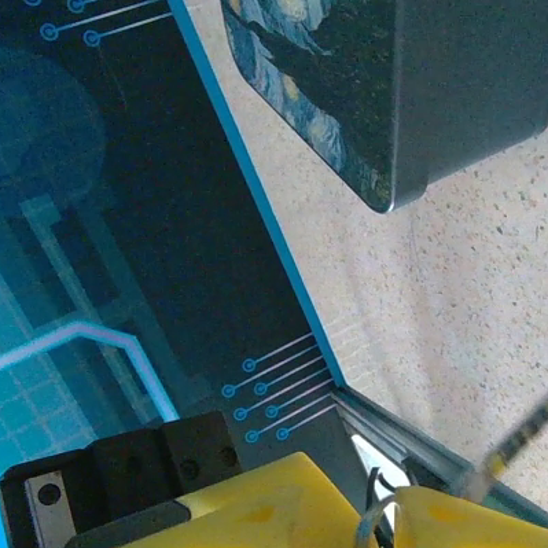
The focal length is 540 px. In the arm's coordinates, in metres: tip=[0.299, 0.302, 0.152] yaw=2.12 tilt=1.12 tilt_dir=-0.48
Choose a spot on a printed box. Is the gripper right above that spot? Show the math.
Printed box: pixel (451, 61)
Spot straight below the gripper: right of the picture
Offset right in the picture ~ -0.087 m
Offset up in the picture ~ 0.016 m
Picture right, in the arm's axes = (cos(yaw), sin(yaw)) = (cos(2.12), sin(2.12)) = (-0.522, 0.853)
Picture up, in the arm's axes = (-sin(yaw), cos(yaw)) = (-0.853, -0.522)
Move = offset right * picture right + offset up * picture up = -0.087 * (-0.522, 0.853) + 0.016 * (-0.853, -0.522) = (0.032, -0.083) m
New position = tip + move = (0.299, 0.302) + (0.032, -0.083) = (0.331, 0.219) m
Distance to move = sqrt(0.032**2 + (-0.083)**2) = 0.089 m
Lined up (within 0.02 m)? 0.089 >= 0.02, so no
